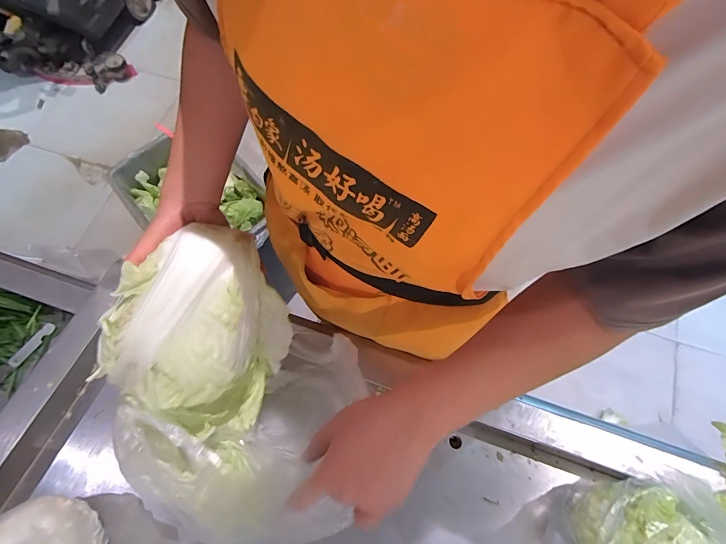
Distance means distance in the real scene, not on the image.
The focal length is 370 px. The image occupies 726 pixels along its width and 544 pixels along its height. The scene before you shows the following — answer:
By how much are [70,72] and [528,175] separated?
7.571 ft

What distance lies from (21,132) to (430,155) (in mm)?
2170

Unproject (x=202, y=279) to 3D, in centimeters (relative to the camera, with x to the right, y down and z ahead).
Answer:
(-16.0, 0.7, 36.5)

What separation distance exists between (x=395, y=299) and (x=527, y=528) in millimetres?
391

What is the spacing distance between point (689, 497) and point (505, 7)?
1.771 feet

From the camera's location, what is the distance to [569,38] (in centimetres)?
14.4

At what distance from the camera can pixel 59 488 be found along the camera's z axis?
1.587ft

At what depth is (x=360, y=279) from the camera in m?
0.41

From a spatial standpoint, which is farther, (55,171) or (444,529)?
(55,171)

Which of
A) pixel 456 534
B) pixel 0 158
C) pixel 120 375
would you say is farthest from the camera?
pixel 0 158

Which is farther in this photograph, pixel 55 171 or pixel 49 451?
pixel 55 171

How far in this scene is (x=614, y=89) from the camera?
0.469 ft

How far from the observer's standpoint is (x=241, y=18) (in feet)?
0.77

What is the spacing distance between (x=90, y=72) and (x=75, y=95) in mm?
132

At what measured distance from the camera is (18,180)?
1534 mm

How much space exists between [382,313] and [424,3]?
31.4 centimetres

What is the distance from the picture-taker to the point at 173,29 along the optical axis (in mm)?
1935

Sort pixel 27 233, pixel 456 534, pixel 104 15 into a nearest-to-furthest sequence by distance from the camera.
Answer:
pixel 456 534, pixel 27 233, pixel 104 15

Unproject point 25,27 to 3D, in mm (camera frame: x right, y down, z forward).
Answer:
(-1509, -1093, 1650)

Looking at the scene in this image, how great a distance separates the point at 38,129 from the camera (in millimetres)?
1655

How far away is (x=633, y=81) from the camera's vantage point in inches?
5.44

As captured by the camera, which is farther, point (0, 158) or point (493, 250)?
point (0, 158)

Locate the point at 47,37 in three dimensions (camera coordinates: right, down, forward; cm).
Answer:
(-146.1, -108.7, 170.8)
